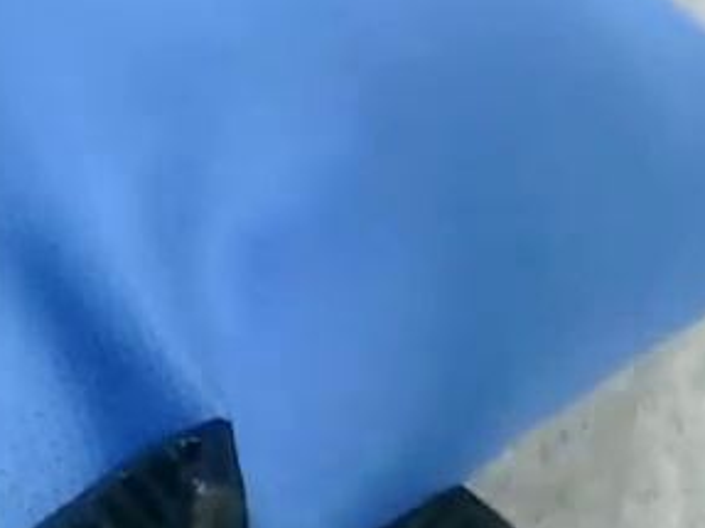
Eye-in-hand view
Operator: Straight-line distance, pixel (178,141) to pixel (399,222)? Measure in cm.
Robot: 3 cm
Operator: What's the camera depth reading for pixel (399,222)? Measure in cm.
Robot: 13 cm
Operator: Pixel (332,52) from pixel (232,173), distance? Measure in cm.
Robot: 2 cm
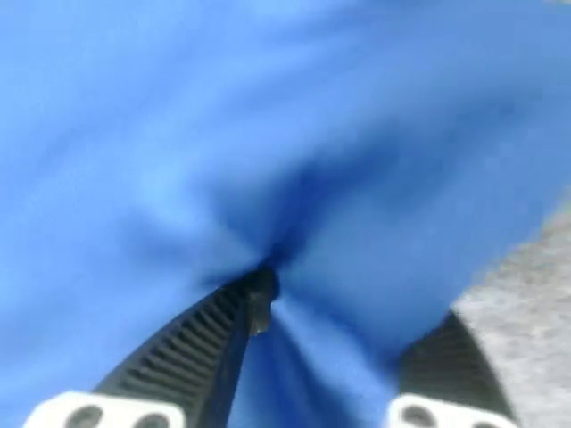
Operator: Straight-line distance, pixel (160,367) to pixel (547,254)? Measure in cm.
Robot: 10 cm
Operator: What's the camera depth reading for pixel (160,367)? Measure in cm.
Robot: 8 cm
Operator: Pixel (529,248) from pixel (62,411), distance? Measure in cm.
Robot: 11 cm
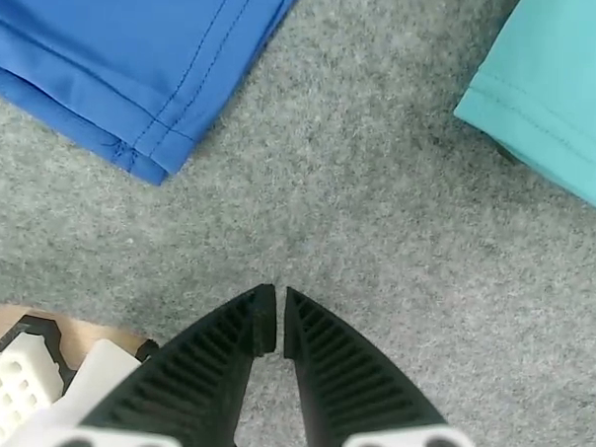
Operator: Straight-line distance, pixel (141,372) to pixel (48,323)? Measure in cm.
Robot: 14 cm
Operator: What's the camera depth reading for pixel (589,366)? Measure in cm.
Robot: 24 cm
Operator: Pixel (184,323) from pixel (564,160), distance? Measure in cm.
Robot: 17 cm
